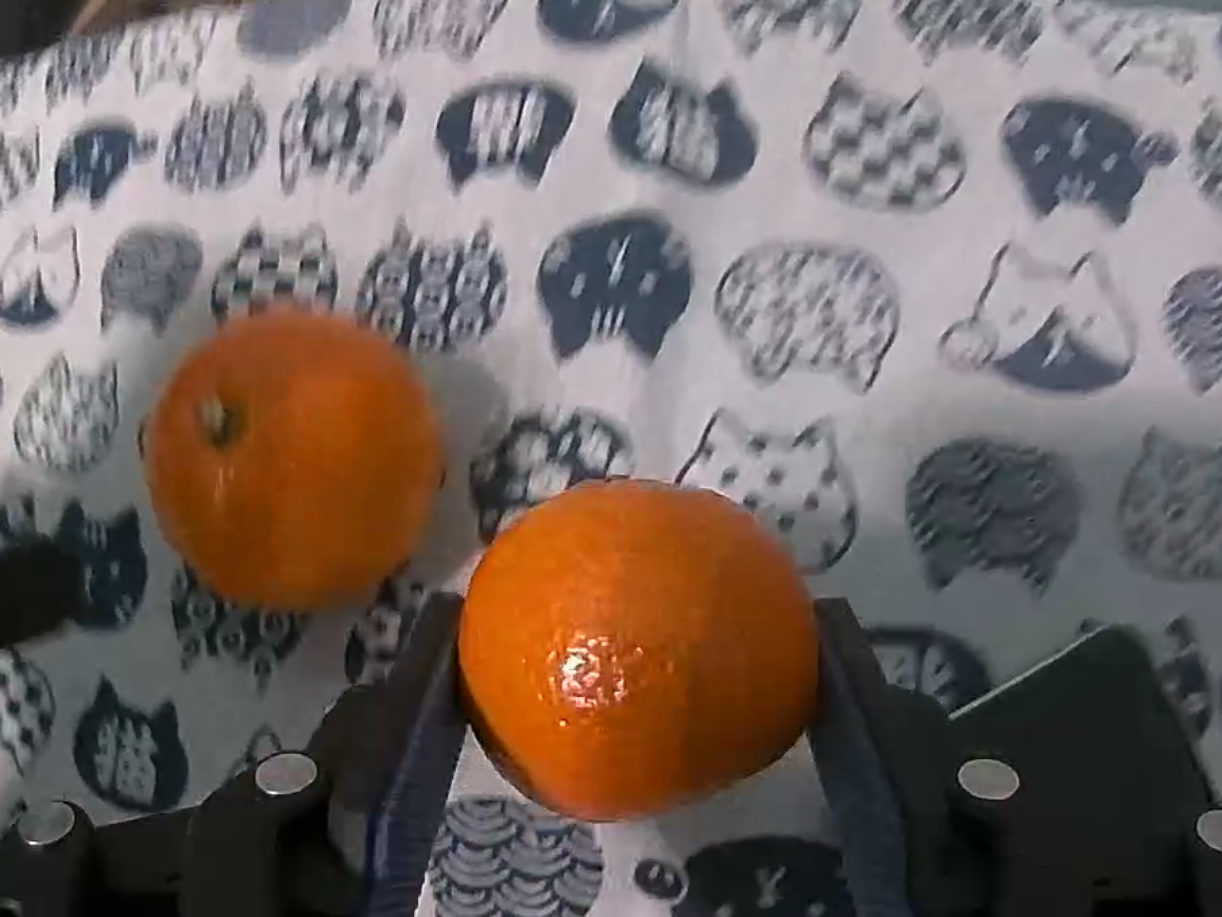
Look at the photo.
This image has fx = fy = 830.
Operator: Work out how far the small orange at 634,633 is from the camera's viewpoint. Report lengths in inches. No need to be exact.
Robot: The depth is 4 inches.
Operator: Compared to 2.7 inches, is the small orange at 634,633 wider?
Robot: no
